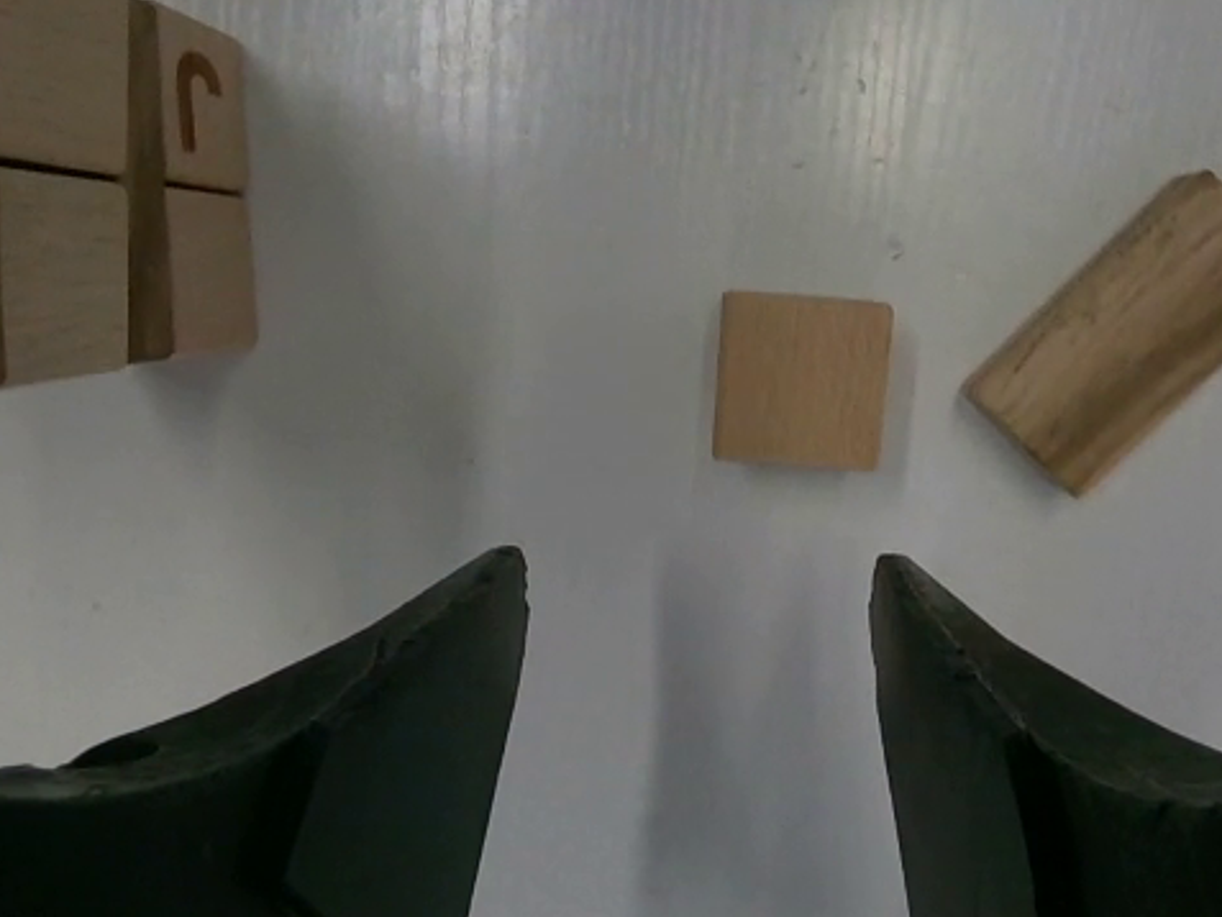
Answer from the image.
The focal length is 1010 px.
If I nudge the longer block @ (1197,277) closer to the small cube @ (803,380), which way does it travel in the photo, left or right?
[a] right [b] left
b
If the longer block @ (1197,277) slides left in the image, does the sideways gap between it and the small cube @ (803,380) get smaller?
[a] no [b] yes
b
